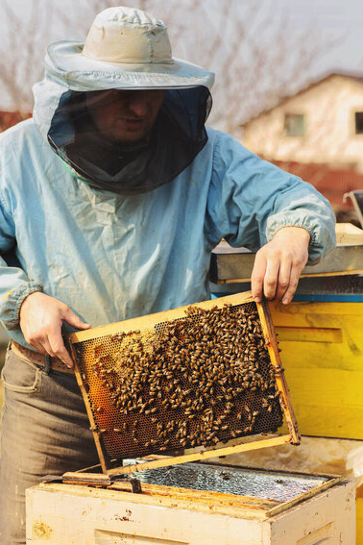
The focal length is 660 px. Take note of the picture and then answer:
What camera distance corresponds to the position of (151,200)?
2.62m

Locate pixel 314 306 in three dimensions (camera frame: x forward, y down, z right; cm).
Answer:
(282, 14, 56)

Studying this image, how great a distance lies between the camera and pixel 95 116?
2546mm

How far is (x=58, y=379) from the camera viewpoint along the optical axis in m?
2.60

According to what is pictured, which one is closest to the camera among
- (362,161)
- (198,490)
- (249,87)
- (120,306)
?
(198,490)

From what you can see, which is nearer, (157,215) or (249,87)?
(157,215)

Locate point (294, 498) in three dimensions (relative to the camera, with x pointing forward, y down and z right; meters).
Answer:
(1.98, 0.67, 0.34)

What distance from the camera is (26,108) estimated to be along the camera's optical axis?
6.62m

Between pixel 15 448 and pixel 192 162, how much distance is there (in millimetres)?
1330

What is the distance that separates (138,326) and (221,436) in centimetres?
46

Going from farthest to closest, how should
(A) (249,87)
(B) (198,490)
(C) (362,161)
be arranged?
(C) (362,161) → (A) (249,87) → (B) (198,490)

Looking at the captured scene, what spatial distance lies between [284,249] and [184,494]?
0.83 m

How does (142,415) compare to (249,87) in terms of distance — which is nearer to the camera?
(142,415)

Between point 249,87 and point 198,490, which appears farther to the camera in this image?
point 249,87

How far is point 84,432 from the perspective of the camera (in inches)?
105

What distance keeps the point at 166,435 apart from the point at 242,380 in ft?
1.08

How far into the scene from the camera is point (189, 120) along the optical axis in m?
2.72

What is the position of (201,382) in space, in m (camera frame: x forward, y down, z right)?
(2.21, 0.36, 0.07)

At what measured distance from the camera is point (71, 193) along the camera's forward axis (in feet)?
8.50

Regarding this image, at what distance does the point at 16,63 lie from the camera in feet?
22.1

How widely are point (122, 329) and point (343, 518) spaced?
94 centimetres

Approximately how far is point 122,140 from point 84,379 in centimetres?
91

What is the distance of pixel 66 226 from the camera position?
2.53m
